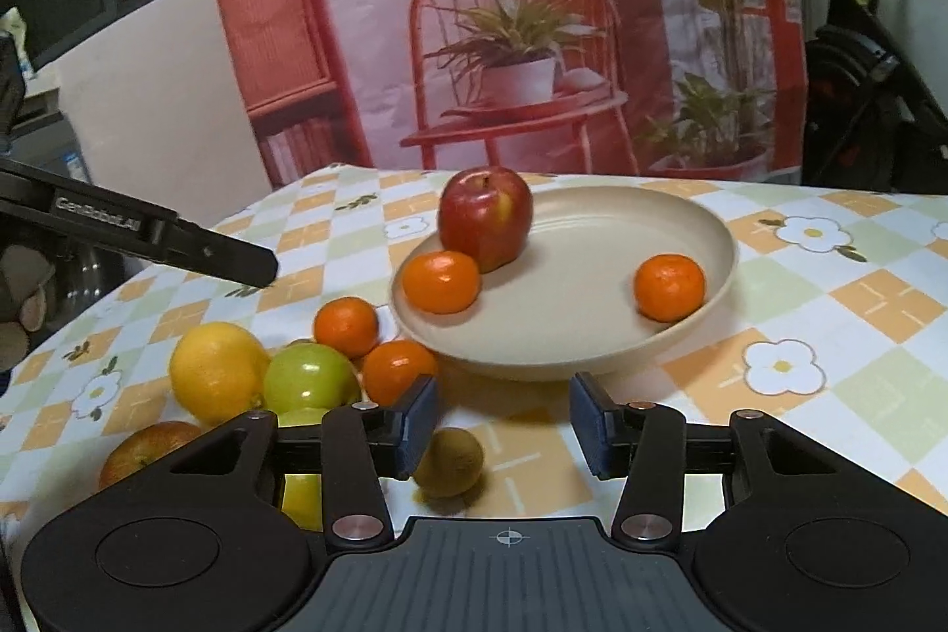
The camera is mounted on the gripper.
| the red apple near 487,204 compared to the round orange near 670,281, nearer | the round orange |
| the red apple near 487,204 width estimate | 5.7 centimetres |
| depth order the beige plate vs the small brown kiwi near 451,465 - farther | the beige plate |
